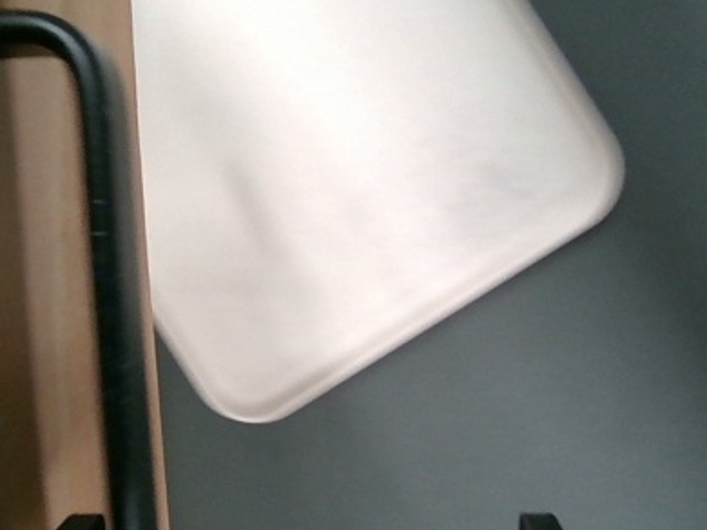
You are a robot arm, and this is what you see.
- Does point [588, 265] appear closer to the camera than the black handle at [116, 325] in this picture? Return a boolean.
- False
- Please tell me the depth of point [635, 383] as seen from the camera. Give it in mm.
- 400 mm.
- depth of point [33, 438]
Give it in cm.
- 16.4 cm.
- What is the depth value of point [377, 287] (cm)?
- 41.2 cm.
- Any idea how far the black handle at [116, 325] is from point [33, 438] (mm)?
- 45 mm.
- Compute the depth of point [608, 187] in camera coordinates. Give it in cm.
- 39.6 cm.
